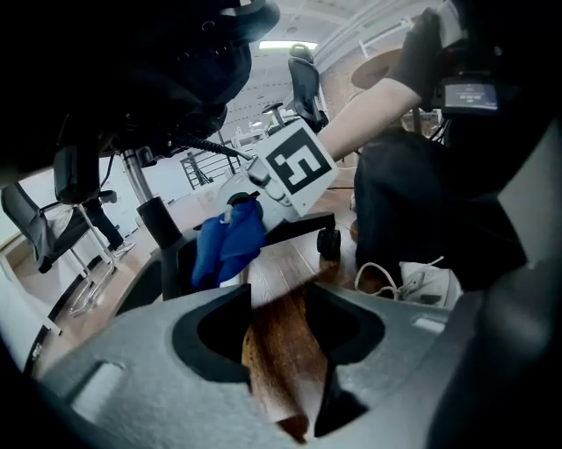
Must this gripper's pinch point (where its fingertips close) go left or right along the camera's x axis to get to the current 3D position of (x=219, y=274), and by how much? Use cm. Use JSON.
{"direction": "left", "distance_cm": 8.9}

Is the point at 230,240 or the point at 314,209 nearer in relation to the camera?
the point at 230,240

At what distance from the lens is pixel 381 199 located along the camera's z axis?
0.668 ft

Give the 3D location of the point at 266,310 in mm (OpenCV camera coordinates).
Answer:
(-25, 165, 220)

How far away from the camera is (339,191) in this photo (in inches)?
22.87

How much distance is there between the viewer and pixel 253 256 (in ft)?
0.552

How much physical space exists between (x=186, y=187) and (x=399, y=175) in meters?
3.720

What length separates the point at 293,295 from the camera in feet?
0.767

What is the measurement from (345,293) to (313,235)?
1.033 feet

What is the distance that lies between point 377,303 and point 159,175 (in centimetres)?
401.5

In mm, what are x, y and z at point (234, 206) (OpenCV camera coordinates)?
(-61, -21, 173)

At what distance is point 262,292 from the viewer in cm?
26.1

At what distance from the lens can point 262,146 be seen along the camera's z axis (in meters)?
0.128

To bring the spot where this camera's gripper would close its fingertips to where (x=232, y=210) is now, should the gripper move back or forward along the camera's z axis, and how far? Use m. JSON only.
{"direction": "forward", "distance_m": 0.059}

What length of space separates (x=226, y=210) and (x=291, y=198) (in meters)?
0.095

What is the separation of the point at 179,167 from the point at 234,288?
3.760m

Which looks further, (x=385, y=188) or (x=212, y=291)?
(x=385, y=188)

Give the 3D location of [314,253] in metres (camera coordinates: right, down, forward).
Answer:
(0.085, 0.078, 0.312)

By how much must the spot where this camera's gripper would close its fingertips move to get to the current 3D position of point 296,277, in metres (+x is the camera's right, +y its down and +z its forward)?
(0.027, 0.066, 0.159)

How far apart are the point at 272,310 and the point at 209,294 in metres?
0.195

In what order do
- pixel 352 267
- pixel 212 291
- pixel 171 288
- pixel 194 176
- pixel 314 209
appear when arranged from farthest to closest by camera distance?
pixel 194 176, pixel 314 209, pixel 352 267, pixel 171 288, pixel 212 291

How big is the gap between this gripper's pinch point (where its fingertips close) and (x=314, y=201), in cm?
8.5

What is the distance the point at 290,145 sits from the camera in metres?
0.121

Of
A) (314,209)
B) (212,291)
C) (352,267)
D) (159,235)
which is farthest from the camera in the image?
(314,209)

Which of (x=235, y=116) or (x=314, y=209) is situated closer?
(x=314, y=209)

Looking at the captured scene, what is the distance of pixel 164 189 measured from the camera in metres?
2.615

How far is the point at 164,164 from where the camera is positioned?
2.474 metres
